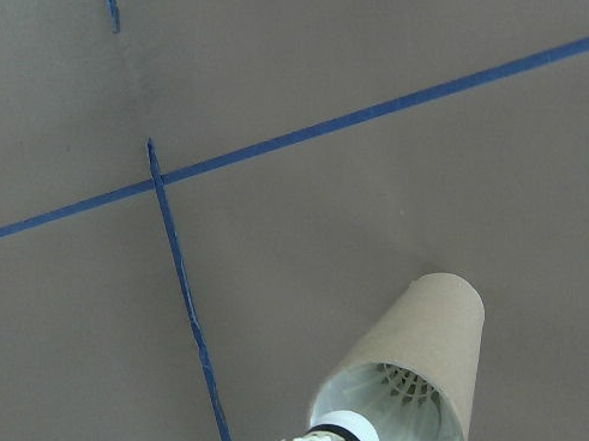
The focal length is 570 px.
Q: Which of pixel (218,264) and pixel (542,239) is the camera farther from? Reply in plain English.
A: Pixel (218,264) is further.
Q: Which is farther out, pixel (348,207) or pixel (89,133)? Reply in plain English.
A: Pixel (89,133) sits farther back.
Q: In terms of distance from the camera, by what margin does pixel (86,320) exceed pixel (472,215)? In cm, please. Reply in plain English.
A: Just about 14.6 cm.
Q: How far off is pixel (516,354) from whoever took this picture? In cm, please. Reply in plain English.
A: Estimated at 42.7 cm.
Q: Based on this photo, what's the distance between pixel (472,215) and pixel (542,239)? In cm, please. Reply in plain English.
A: I get 5.5 cm.
